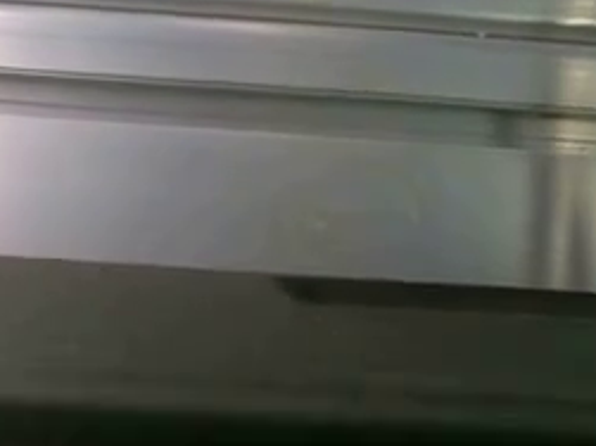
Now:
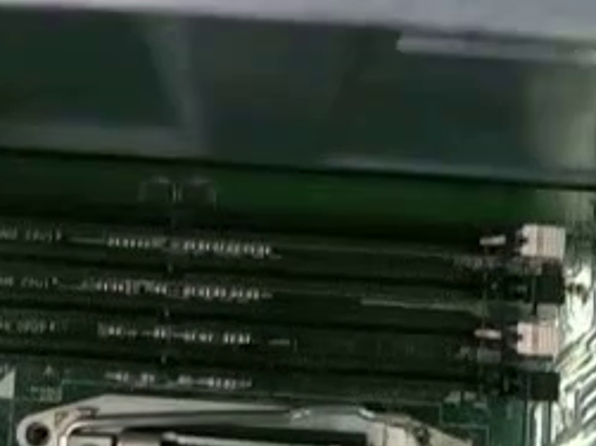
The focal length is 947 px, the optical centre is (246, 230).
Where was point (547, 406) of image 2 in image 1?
out of view
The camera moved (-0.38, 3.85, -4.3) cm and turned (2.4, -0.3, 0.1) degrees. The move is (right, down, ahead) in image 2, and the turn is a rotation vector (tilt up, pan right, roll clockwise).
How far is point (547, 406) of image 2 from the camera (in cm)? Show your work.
Match in image 1: out of view, so can't triangulate
Estimated depth ≈ 21.3 cm
